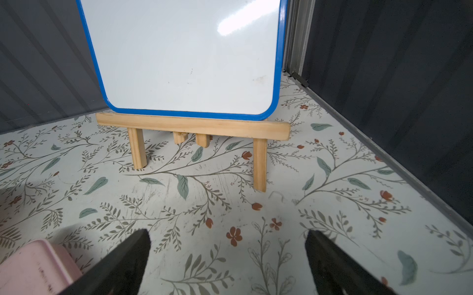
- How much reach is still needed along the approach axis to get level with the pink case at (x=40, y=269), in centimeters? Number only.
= 3.5
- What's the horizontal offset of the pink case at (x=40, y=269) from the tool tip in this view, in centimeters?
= left by 19.7
